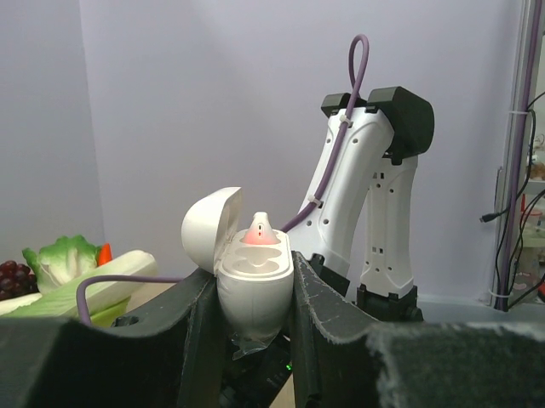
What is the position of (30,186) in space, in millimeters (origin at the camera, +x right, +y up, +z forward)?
(-559, 45, 740)

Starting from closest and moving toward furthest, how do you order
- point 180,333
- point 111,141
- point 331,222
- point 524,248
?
point 180,333 < point 331,222 < point 524,248 < point 111,141

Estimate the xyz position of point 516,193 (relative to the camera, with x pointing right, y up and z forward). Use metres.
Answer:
(0.483, 0.027, 0.664)

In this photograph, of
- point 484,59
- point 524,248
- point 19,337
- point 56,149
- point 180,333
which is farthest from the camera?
point 56,149

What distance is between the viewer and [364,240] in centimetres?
79.2

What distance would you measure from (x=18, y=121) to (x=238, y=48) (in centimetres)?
50.9

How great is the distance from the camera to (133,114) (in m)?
0.87

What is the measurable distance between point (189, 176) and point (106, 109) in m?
0.30

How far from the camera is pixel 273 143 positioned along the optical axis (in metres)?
0.79

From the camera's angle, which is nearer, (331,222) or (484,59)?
(331,222)

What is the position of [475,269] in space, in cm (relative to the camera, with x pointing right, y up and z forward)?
(44.4, -14.2, 73.8)

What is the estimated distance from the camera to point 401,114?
356mm

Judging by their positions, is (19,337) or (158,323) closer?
(19,337)

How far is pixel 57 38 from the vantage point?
31.04 inches

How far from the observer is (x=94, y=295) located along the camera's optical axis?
21.23 inches

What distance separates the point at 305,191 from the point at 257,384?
0.55 m

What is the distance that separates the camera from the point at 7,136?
0.69 metres

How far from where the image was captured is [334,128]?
369 mm

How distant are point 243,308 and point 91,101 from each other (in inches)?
39.27

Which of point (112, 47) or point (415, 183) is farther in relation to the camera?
point (112, 47)

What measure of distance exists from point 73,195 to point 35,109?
0.735 ft

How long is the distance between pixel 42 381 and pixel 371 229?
454mm

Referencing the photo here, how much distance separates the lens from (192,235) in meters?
0.10
